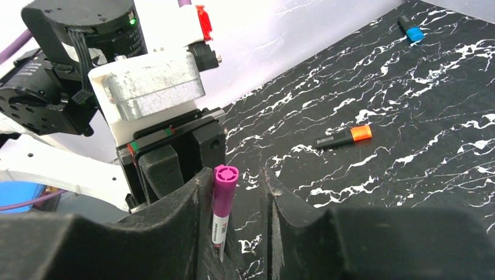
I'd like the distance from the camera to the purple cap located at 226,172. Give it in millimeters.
Roughly 131mm from the viewpoint.
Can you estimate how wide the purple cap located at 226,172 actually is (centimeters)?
Maybe 1.1cm.
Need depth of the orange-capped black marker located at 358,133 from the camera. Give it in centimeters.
The depth is 47.9cm.
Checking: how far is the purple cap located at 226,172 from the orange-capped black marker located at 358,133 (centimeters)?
About 41.3cm apart.
